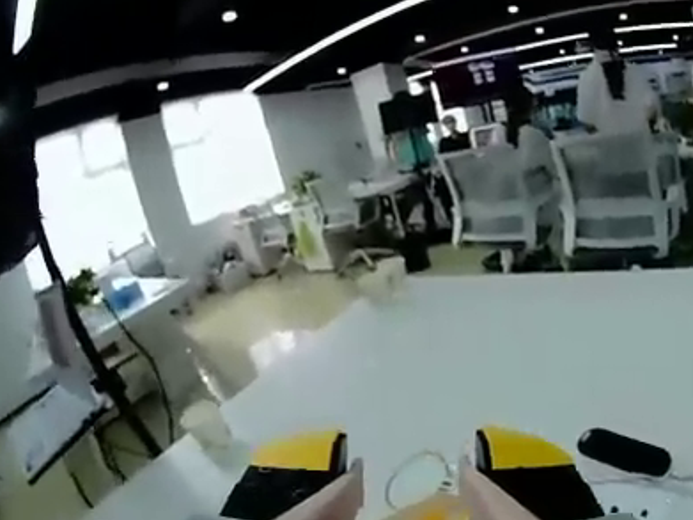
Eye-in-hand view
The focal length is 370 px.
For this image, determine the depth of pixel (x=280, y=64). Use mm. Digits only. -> 4385
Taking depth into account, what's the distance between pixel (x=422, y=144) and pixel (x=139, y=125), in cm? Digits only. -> 357.8
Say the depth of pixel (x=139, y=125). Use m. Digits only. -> 4.112
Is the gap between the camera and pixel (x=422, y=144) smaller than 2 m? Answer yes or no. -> no
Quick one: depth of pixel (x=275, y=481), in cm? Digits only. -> 7.3
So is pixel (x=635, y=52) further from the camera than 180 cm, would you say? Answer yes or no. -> yes
